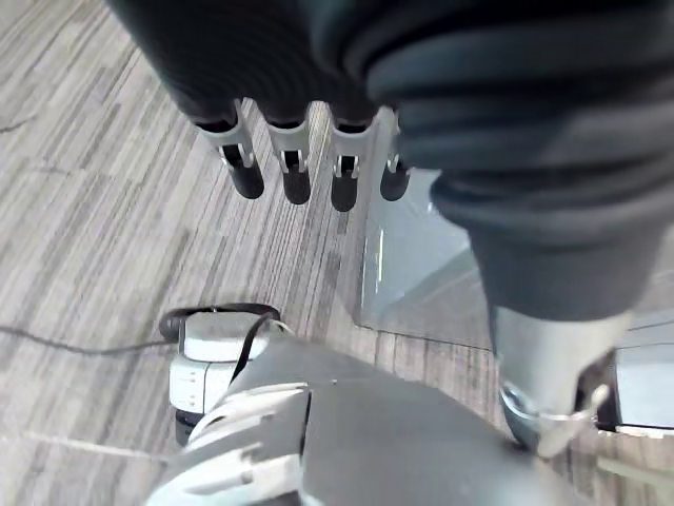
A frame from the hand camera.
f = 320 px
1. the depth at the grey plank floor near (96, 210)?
63 centimeters
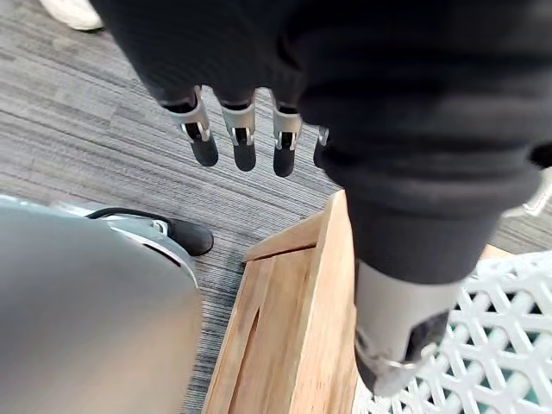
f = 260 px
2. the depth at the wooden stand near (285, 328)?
22 centimeters
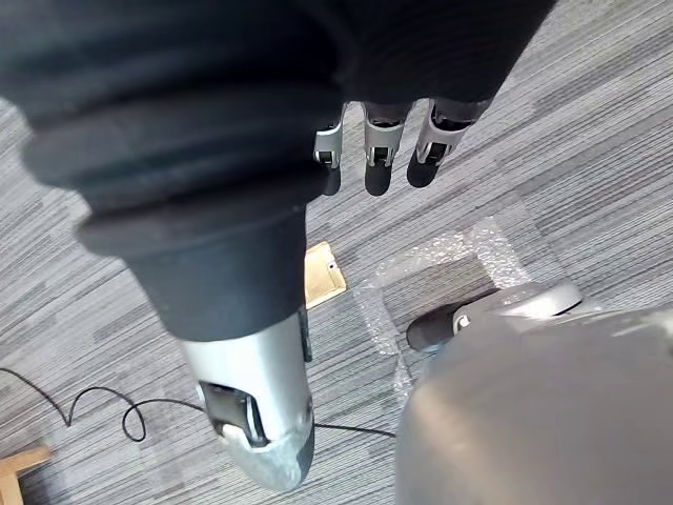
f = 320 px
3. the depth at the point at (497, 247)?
55 centimeters
